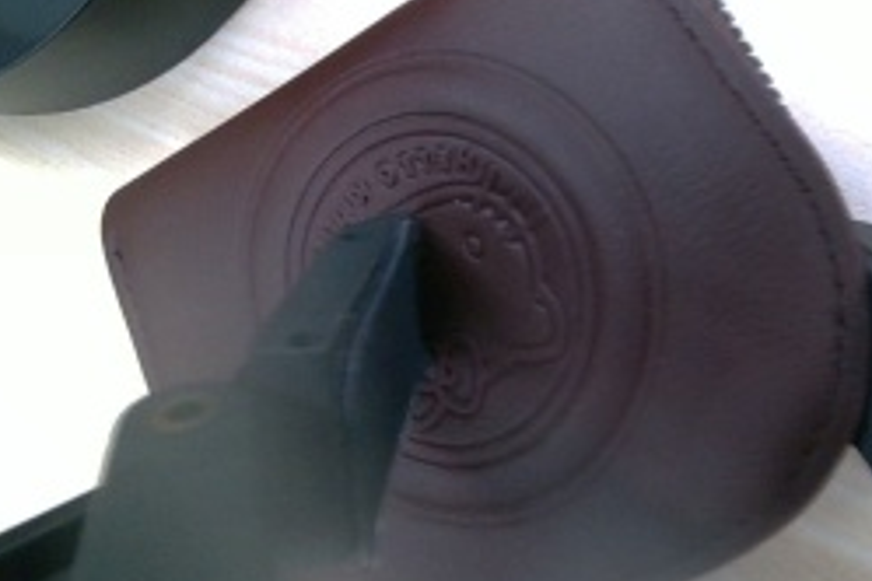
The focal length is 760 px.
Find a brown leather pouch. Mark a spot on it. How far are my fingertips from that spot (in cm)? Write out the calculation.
Where the fingertips would meet: at (608, 271), depth ≈ 11.2 cm
Brown leather pouch: at (548, 113), depth ≈ 9.9 cm
Forward = object depth - fingertip depth = 9.9 - 11.2 = -1.3 cm
Right of the fingertips ≈ -0.9 cm
Down from the fingertips ≈ -2.1 cm
Straight-line distance = √(forward² + right² + down²) = √((-1.3)² + (-0.9)² + (-2.1)²) = 2.6 cm
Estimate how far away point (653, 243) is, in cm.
9.7
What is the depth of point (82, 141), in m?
0.150
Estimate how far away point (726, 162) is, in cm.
9.4
